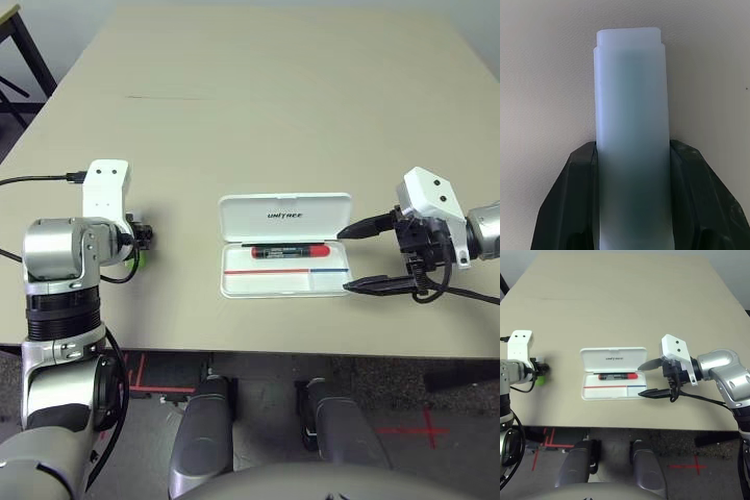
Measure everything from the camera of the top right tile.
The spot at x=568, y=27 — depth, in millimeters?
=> About 125 mm.
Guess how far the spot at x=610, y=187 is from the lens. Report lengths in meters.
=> I'd estimate 0.106 m.
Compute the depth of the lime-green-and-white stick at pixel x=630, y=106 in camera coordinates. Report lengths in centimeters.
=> It's 10.8 cm away.
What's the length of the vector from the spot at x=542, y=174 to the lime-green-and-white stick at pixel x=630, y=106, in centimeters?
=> Somewhere around 4.4 cm.
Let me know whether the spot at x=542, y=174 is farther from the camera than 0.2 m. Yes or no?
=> no
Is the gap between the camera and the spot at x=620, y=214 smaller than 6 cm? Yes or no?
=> no
